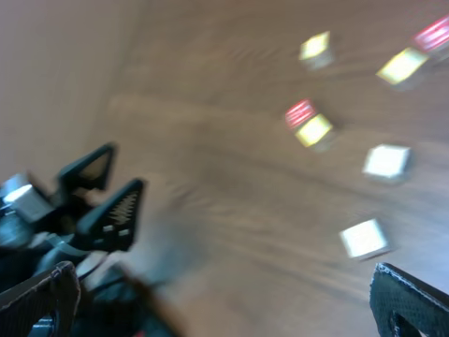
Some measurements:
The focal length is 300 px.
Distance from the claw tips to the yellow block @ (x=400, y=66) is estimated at 35 centimetres.
